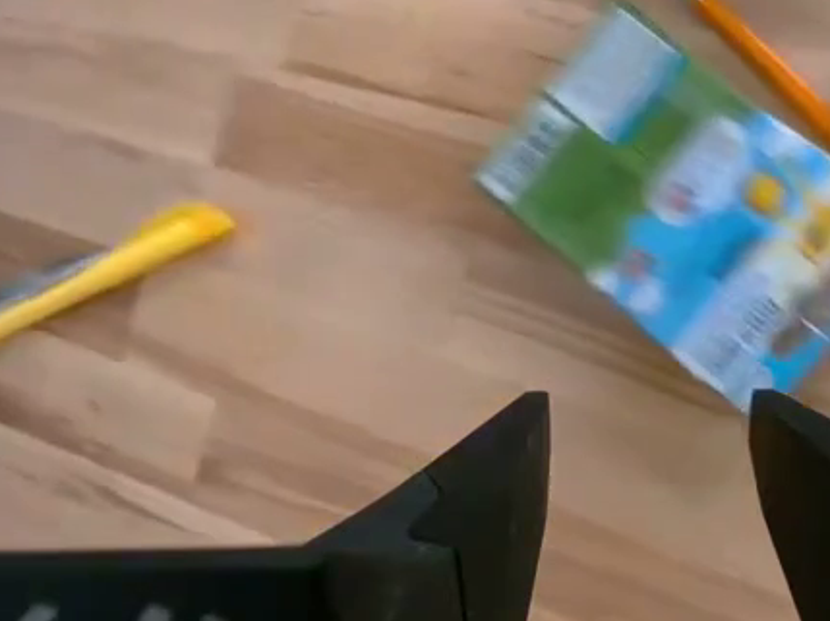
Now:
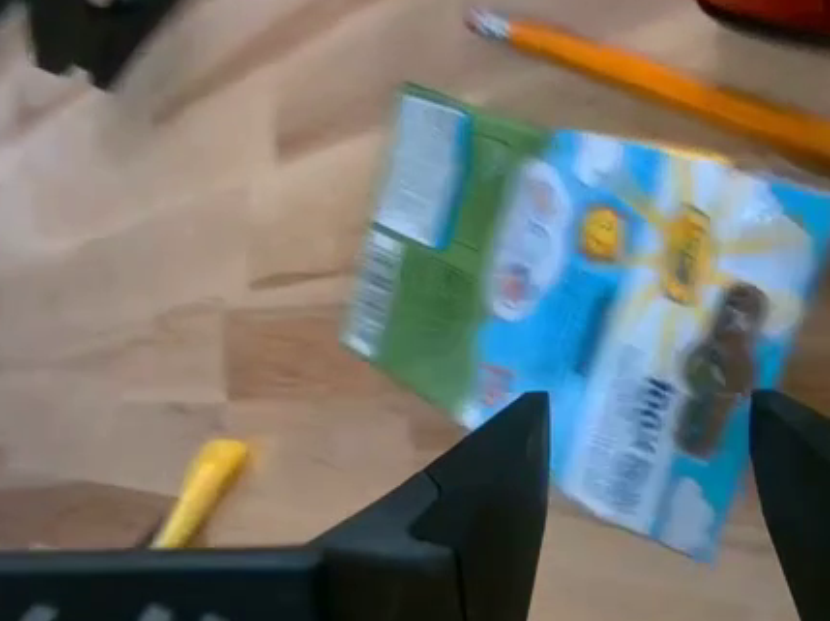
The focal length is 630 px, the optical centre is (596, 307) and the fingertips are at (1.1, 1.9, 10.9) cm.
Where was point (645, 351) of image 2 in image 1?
[771, 280]
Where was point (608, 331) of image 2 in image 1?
[747, 259]
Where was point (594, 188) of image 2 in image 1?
[772, 162]
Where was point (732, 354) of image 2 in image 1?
[829, 303]
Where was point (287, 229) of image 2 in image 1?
[351, 29]
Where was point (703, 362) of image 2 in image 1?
[808, 302]
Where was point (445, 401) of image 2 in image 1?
[579, 261]
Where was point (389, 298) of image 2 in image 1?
[543, 161]
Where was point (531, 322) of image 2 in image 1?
[684, 230]
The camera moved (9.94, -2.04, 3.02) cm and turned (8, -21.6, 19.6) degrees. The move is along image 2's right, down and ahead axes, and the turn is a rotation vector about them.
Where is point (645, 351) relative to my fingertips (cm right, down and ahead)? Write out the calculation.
Match in image 1: (771, 280)
Lens distortion: small
Without the rotation = (771, 280) rotated by (-8, 21.6, -19.6) degrees = (1058, 256)
Disparity in x = 1058 - 645 = 413 px
Pixels from centre = 1058 - 596 = 462 px
Depth = (focal length * move right - pixels from centre * move ahead) / disparity = (630 * 9.94 - 462 * 3.02) / 413 = (6262.2 - 1395.24) / 413 = 4866.96 / 413 = 11.8 cm
Right of the camera = (x - centre x) * depth / focal length = (645 - 596) * 11.8 / 630 = 0.9 cm
Down from the camera = (y - centre y) * depth / focal length = (351 - 307) * 11.8 / 630 = 0.8 cm
From the fingertips = (right, down, depth) - fingertips = (0.9, 0.8, 11.8) - (1.1, 1.9, 10.9) = (-0.2, -1.1, 0.9) cm
Between the fingers? maybe
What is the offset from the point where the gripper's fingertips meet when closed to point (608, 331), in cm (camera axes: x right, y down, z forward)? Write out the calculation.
Match in image 1: (747, 259)
Lens distortion: small
Without the rotation = (747, 259) rotated by (-8, 21.6, -19.6) degrees = (1015, 244)
Disparity in x = 1015 - 608 = 407 px
Pixels from centre = 1015 - 596 = 419 px
Depth = (focal length * move right - pixels from centre * move ahead) / disparity = (630 * 9.94 - 419 * 3.02) / 407 = (6262.2 - 1265.38) / 407 = 4996.82 / 407 = 12.3 cm
Right of the camera = (x - centre x) * depth / focal length = (608 - 596) * 12.3 / 630 = 0.2 cm
Down from the camera = (y - centre y) * depth / focal length = (331 - 307) * 12.3 / 630 = 0.5 cm
From the fingertips = (right, down, depth) - fingertips = (0.2, 0.5, 12.3) - (1.1, 1.9, 10.9) = (-0.9, -1.4, 1.4) cm
Between the fingers? no
